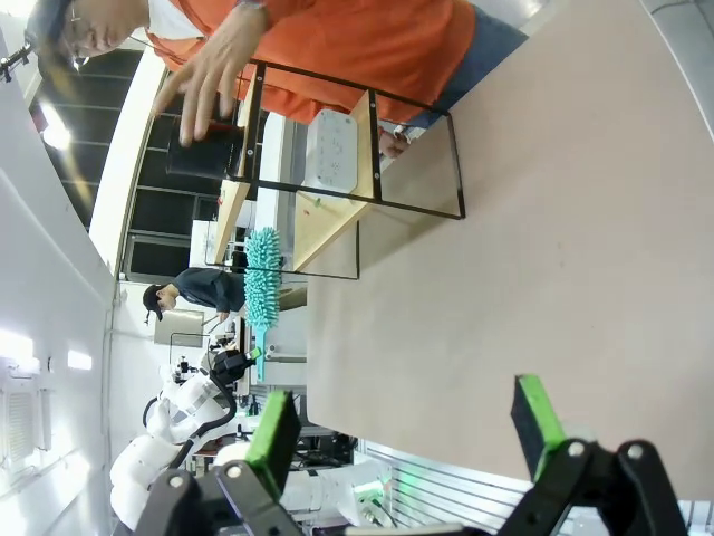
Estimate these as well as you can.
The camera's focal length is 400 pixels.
Depth ordering question: point x=191, y=503 in front of the shelf at x=336, y=166 relative to the camera? Answer yes or no. Answer: Yes.
Estimate the camera's range to point x=555, y=151. No need to be exact. Reply in plain English. Answer: It's about 0.4 metres away.
Which is more close to camera, point x=475, y=309 or point x=44, y=290? Reply in plain English. Answer: point x=475, y=309
Range to point x=31, y=125? No need to be exact. Reply in plain English. Answer: Roughly 1.9 metres from the viewpoint.
Please report the distance between the lens and point x=189, y=343. No need to be exact. Reply in plain English. Answer: 5.1 metres, roughly.
please estimate depth for point x=127, y=327
No need to be exact. Reply in plain English. Answer: 4.8 metres.
